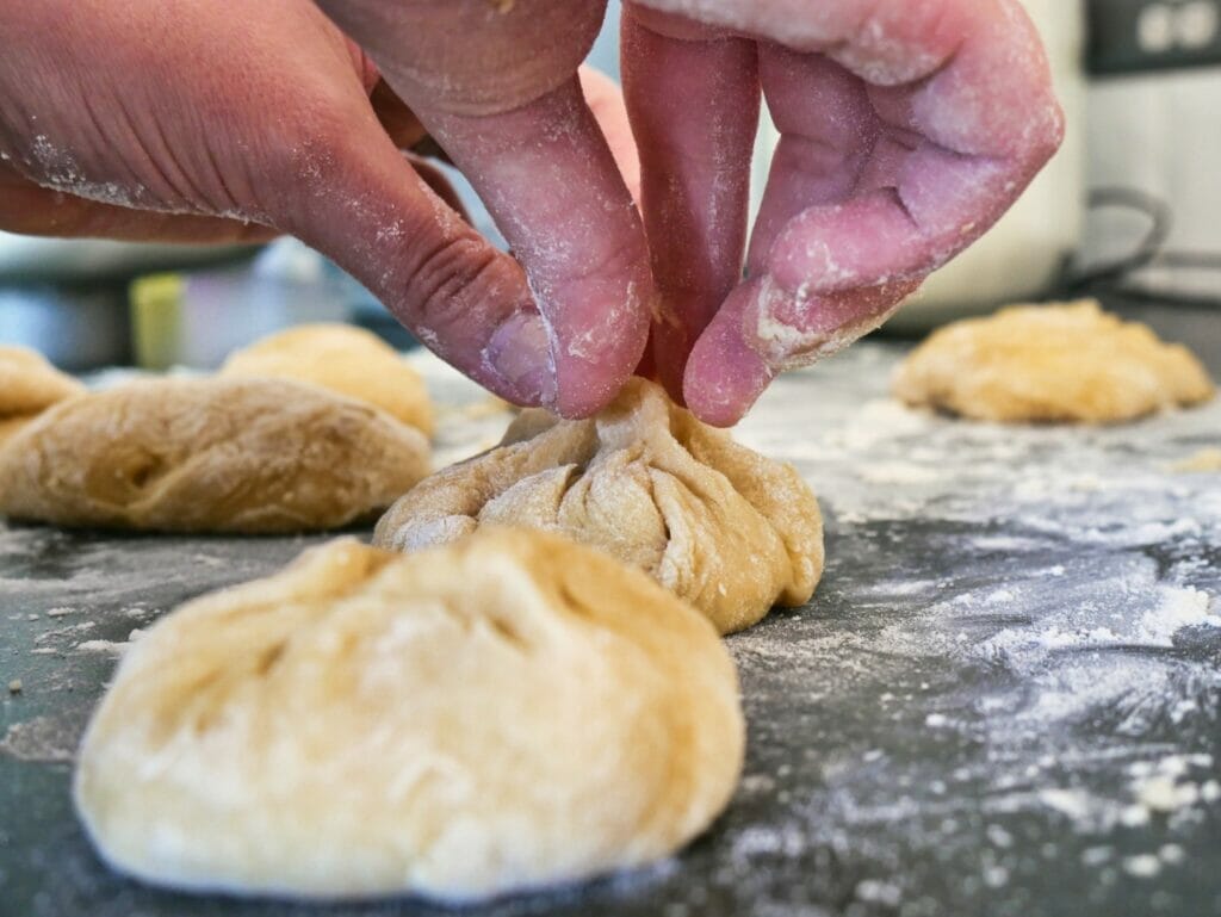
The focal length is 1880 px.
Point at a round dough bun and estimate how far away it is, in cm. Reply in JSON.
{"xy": [416, 724], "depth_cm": 20.4}
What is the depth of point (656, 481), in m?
0.280
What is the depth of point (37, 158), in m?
0.290
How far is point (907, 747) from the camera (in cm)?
23.0
